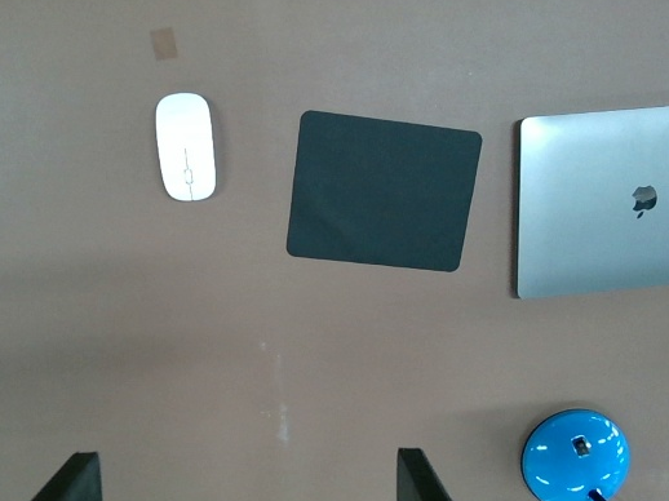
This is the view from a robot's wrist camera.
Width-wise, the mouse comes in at 5.9 centimetres.
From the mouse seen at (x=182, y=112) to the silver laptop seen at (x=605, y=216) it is 50.0 centimetres.
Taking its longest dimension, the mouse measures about 11.3 centimetres.
